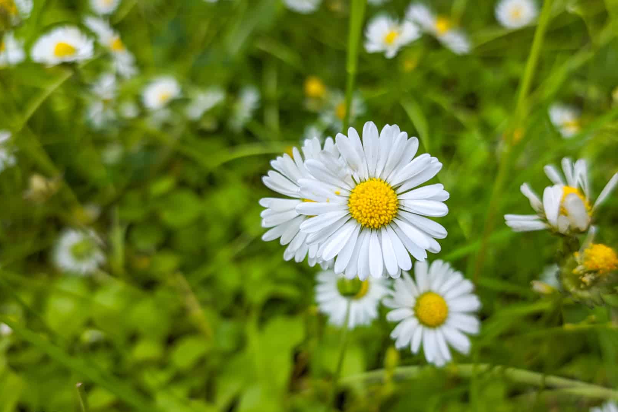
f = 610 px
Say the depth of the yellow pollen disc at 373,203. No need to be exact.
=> 95 mm.
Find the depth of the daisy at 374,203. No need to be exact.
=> 95 mm.
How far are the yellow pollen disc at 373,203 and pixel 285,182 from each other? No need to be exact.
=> 15 mm.
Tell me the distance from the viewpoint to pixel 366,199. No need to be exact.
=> 94 mm.
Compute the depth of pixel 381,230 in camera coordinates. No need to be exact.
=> 96 mm.
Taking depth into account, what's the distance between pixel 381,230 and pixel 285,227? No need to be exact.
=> 16 mm.
